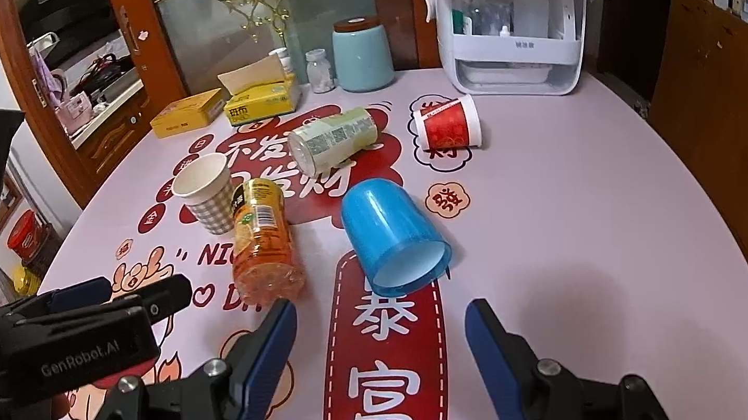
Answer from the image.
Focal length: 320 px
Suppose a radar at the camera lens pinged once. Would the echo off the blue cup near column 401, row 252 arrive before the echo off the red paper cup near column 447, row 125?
Yes
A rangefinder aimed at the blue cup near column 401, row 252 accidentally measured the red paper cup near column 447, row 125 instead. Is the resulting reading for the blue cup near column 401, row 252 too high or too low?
Too high
